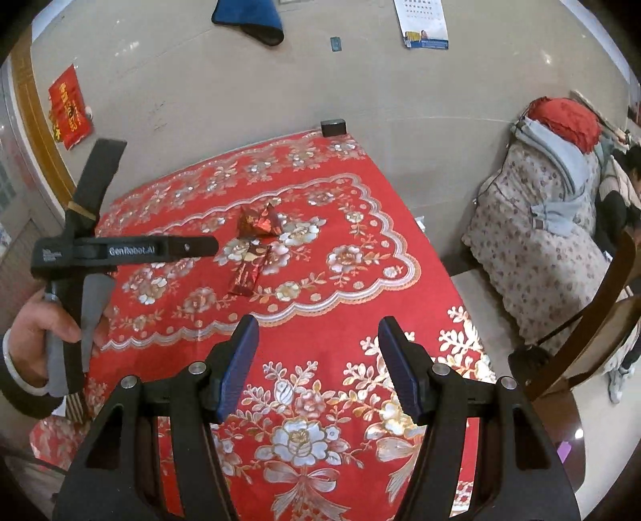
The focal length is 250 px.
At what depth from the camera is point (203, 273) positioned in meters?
0.34

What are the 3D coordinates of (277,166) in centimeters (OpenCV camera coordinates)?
(-9.1, -21.8, 53.2)

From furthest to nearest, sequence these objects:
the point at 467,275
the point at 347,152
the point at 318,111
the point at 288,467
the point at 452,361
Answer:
the point at 467,275 > the point at 318,111 > the point at 347,152 > the point at 452,361 > the point at 288,467

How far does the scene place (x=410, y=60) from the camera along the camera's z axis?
539mm

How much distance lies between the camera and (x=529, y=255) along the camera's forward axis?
2.289ft

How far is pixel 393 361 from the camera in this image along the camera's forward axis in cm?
9.5

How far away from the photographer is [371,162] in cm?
48.4

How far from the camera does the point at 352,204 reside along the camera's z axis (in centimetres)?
39.3

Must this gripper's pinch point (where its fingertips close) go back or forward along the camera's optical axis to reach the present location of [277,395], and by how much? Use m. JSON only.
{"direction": "forward", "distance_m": 0.086}

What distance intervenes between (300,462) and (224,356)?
0.17m

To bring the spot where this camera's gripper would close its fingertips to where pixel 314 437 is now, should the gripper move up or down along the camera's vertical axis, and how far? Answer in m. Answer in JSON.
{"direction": "down", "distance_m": 0.123}

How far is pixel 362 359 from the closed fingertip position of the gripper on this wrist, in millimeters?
124

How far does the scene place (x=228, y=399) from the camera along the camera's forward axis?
0.07 meters

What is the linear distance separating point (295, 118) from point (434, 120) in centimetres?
49.4

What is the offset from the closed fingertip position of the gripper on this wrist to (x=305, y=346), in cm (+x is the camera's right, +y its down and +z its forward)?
(-1.4, 5.2, 11.8)

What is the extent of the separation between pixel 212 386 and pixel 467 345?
0.24 meters

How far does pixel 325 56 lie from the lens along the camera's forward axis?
0.52m

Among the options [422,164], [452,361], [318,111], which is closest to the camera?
[452,361]

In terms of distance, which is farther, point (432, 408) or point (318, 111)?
point (318, 111)

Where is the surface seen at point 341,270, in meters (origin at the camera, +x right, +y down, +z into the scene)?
(0.029, 0.010, 0.308)

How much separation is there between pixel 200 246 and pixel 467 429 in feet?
0.96

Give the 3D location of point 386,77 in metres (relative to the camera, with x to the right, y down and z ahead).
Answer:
(0.212, -0.570, 0.583)

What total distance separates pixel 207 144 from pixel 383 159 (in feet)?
1.96

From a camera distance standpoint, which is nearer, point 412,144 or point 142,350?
point 142,350

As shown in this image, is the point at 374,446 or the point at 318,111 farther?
the point at 318,111

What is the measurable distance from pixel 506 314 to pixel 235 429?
1.29 meters

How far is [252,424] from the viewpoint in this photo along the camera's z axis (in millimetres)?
196
